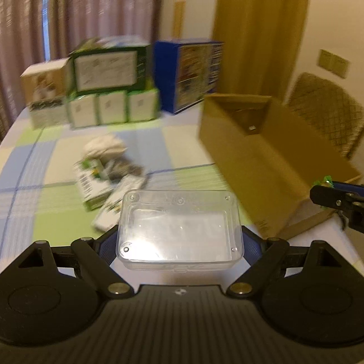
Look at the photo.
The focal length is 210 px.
1. Quick one: depth of the checked bench seen at column 46, row 168? A rough figure will do.
roughly 41 centimeters
2. For this image, determine the depth of the spot at column 67, row 145. A rough figure will do.
roughly 47 centimeters
3. Give the depth of the spot at column 91, row 158 relative to the camera. A rough figure will do.
roughly 40 centimeters
4. Which is closer: the spot at column 200, row 13, the spot at column 227, row 100?
the spot at column 227, row 100
5. Depth reading at the spot at column 224, row 98? A rough figure will do.
roughly 47 centimeters
6. How far from the checked bench seen at column 46, row 168 is the spot at column 224, row 98? A rough figure will do.
roughly 45 centimeters
7. What's the camera depth reading for the spot at column 150, row 76? A rough figure will do.
roughly 60 centimeters
8. If I'm looking through this camera, how far away is the spot at column 334, row 238? A rough figure will do.
roughly 34 centimeters
